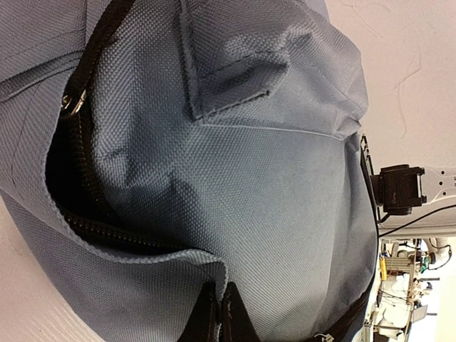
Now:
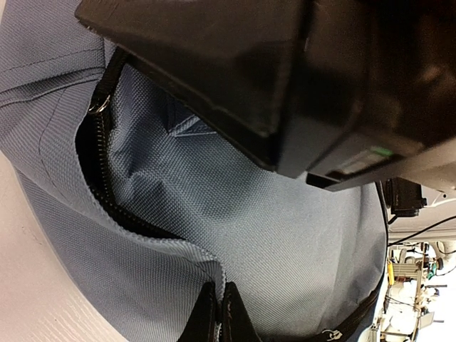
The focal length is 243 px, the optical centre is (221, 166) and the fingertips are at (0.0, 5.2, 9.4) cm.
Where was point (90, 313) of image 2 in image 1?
[75, 322]
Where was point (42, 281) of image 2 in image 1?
[25, 293]
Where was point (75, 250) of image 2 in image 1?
[62, 262]
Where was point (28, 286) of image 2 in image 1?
[11, 298]
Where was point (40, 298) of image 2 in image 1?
[24, 309]
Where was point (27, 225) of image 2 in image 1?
[6, 236]
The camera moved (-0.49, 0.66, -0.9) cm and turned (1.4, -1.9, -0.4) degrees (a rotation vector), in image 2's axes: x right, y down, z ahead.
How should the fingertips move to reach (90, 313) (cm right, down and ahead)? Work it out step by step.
Same point in image 1: (75, 322)
Lens distortion: too large to triangulate
Depth ≈ 12.3 cm
Right of the camera ≈ -8.6 cm
Down from the camera ≈ 9.6 cm
From the fingertips = (right, down, depth) − fingertips = (-8.6, 9.6, 12.3) − (0.0, 5.2, 9.4) = (-8.6, 4.4, 2.9) cm
Would the fingertips close on that exact spot? no
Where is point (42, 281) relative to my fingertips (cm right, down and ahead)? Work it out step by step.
Same point in image 1: (25, 293)
Lens distortion: too large to triangulate
Depth ≈ 10.7 cm
Right of the camera ≈ -10.8 cm
Down from the camera ≈ 6.9 cm
From the fingertips = (right, down, depth) − fingertips = (-10.8, 6.9, 10.7) − (0.0, 5.2, 9.4) = (-10.8, 1.7, 1.3) cm
Would the fingertips close on that exact spot? no
